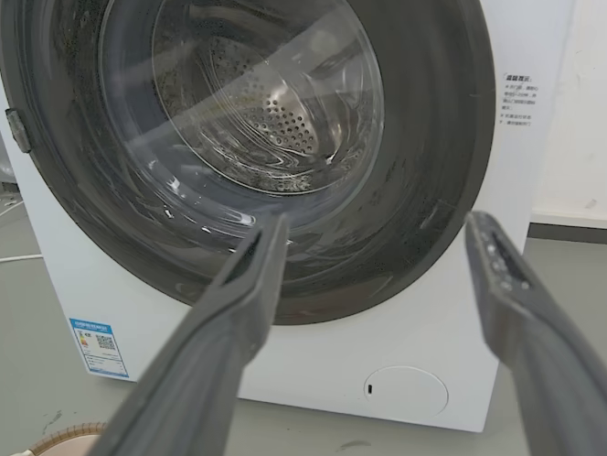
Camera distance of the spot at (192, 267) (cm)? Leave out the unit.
54.8

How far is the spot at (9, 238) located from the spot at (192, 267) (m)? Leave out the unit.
0.932

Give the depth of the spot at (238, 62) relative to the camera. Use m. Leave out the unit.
0.481

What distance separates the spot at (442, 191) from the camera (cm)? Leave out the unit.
39.7

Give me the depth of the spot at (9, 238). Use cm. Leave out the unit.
124.8

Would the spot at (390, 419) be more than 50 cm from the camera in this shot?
yep

